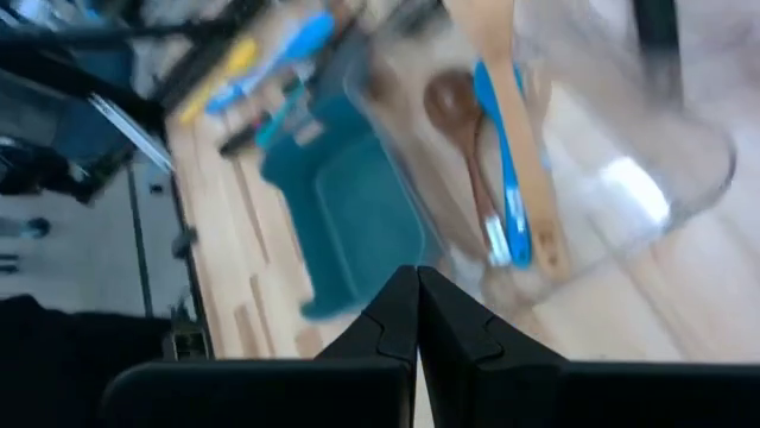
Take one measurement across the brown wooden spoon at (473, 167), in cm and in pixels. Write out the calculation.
Real size ≈ 19.4 cm
Endpoints: (441, 72), (506, 264)
Size in pixels = √((506 − 441)² + (264 − 72)²) = 203 px
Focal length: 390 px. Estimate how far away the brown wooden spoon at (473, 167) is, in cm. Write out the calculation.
Distance from the camera = focal length × real size / size in pixels = 390 × 19.4 / 203 = 37.3 cm
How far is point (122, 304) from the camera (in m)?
2.098
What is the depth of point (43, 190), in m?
0.712
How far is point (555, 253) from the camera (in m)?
0.321
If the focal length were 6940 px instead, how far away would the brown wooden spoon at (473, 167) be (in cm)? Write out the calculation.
Distance from the camera = focal length × real size / size in pixels = 6940 × 19.4 / 203 = 663.2 cm
